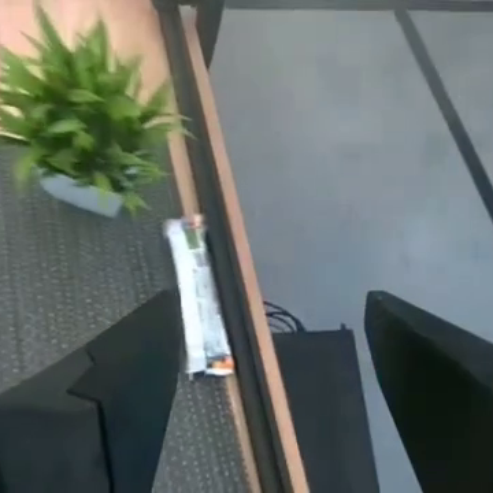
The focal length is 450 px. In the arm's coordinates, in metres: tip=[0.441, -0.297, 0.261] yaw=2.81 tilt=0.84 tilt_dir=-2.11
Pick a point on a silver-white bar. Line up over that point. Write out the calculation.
Silver-white bar: at (199, 301)
Spot straight below the gripper: (165, 420)
Gap right in the picture ≈ 0.020 m
Gap up in the picture ≈ 0.090 m
Picture right, in the arm's axes = (cos(yaw), sin(yaw)) = (cos(2.81), sin(2.81)) = (-0.946, 0.326)
Picture up, in the arm's axes = (-sin(yaw), cos(yaw)) = (-0.326, -0.946)
Move = gap right × picture right + gap up × picture up = 0.020 × (-0.946, 0.326) + 0.090 × (-0.326, -0.946) = (-0.048, -0.079) m
New position = tip + move = (0.441, -0.297) + (-0.048, -0.079) = (0.393, -0.376) m
Length of the move = √((-0.048)² + (-0.079)²) = 0.092 m
Lined up already (within 0.02 m)? 0.092 ≥ 0.02, so no
